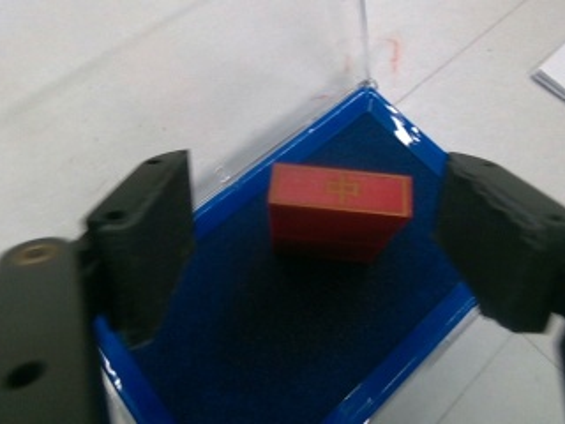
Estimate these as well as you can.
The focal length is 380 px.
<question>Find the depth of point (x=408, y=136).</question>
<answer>I'd estimate 0.141 m.</answer>
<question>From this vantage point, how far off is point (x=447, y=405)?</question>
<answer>It's about 0.121 m away.</answer>
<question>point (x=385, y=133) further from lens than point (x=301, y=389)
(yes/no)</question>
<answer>yes</answer>
